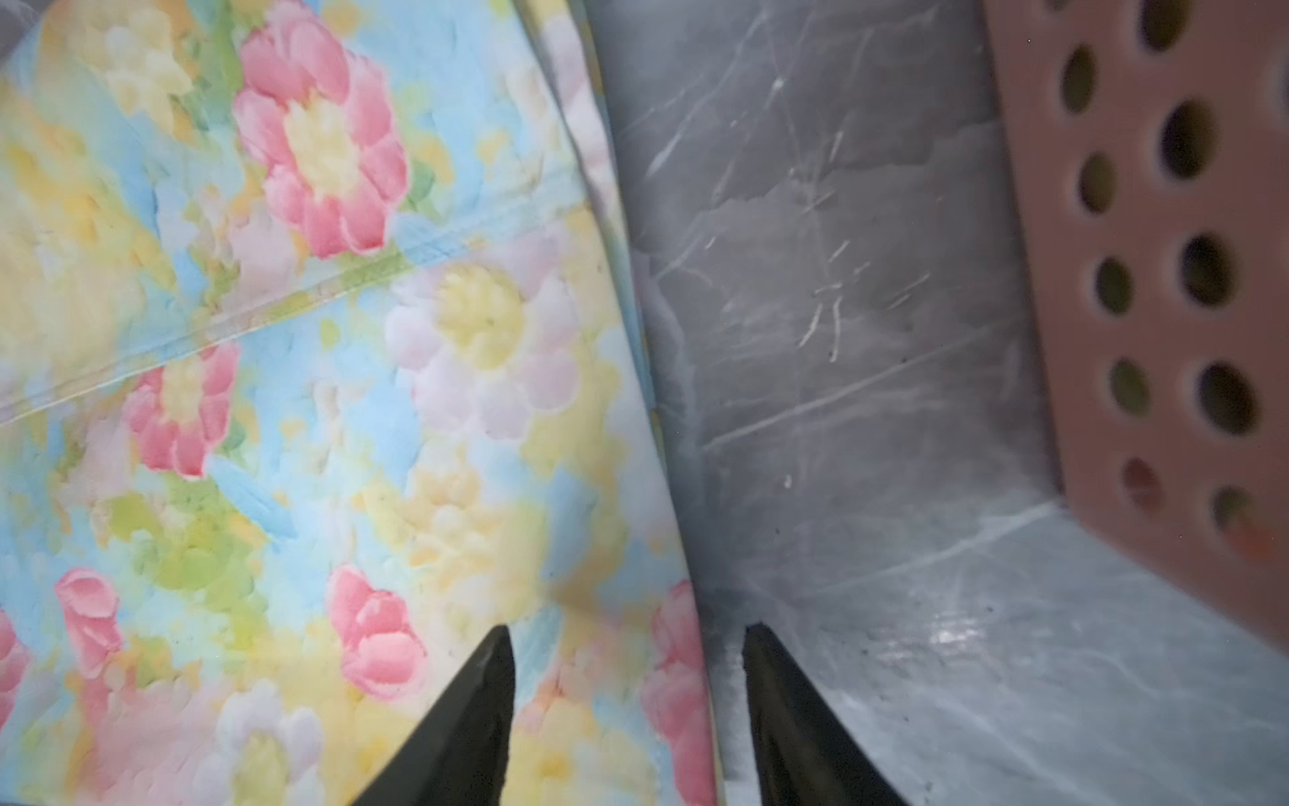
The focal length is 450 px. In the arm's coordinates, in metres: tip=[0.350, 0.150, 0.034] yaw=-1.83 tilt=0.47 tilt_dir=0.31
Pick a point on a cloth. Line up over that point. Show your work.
Cloth: at (328, 451)
Where the gripper would land: (636, 621)
Offset right in the image ~ -0.080 m
Offset up in the image ~ 0.035 m
Image right, in the arm's axes = (cos(yaw), sin(yaw)) = (cos(-1.83), sin(-1.83)) = (-0.256, -0.967)
Image up, in the arm's axes = (-sin(yaw), cos(yaw)) = (0.967, -0.256)
Move = offset right * image right + offset up * image up = -0.080 * (-0.256, -0.967) + 0.035 * (0.967, -0.256) = (0.054, 0.068) m
Goal = tip + move = (0.350, 0.150) + (0.054, 0.068) = (0.404, 0.218) m
Distance to move = sqrt(0.054**2 + 0.068**2) = 0.087 m
Lined up to begin with (within 0.02 m)? 0.087 >= 0.02, so no
